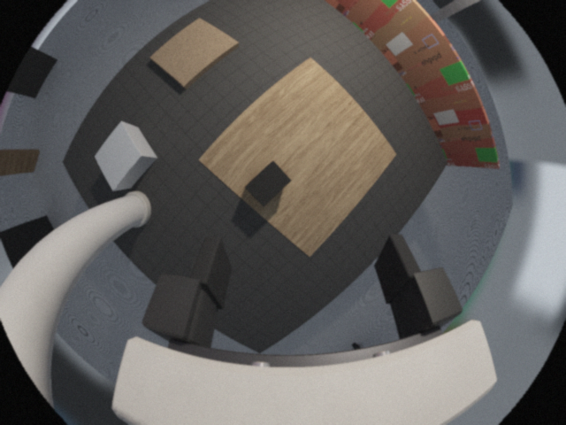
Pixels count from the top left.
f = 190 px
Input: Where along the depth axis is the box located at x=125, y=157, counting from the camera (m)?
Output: The box located at x=125, y=157 sits about 0.287 m away.
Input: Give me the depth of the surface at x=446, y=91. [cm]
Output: Looks like 31.9 cm.
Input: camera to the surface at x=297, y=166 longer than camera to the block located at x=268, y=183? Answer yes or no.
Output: yes
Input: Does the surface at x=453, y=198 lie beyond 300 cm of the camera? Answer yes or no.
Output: no
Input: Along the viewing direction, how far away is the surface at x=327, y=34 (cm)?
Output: 36.3 cm.
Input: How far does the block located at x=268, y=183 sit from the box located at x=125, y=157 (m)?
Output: Approximately 0.321 m.
